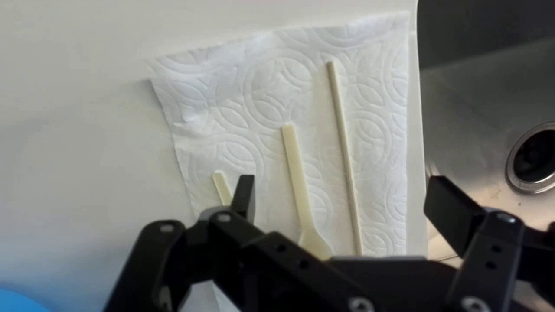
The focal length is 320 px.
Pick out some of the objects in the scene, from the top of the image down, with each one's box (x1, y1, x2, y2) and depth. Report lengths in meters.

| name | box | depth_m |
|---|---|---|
| stainless steel sink | [417, 0, 555, 229] | 0.425 |
| white paper towel | [148, 12, 409, 256] | 0.230 |
| cream plastic spoon | [281, 124, 333, 260] | 0.280 |
| thin beige stick | [212, 171, 232, 206] | 0.247 |

